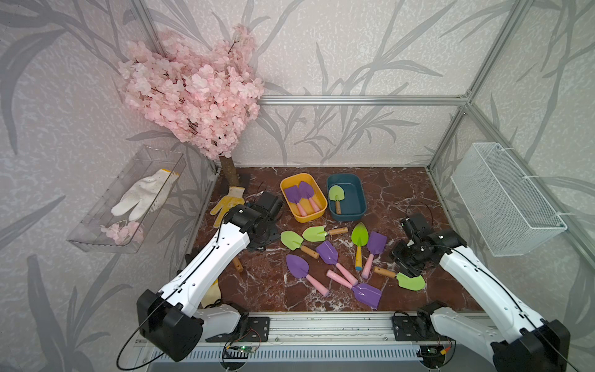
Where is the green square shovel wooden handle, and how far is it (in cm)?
(336, 193), 110.8 cm
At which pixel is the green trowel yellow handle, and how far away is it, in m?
(359, 235), 0.969 m
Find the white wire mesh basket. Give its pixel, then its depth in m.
(515, 221), 0.620 m
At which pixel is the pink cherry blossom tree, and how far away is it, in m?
(206, 94), 0.672 m
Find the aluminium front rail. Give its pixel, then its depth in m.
(369, 330), 0.764 m
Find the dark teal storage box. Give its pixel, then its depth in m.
(353, 207), 1.046 m
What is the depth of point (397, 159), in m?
1.249
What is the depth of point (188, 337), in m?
0.414
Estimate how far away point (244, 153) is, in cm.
121.0
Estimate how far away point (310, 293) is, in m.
0.824
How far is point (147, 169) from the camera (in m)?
0.788
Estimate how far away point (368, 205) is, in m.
1.074
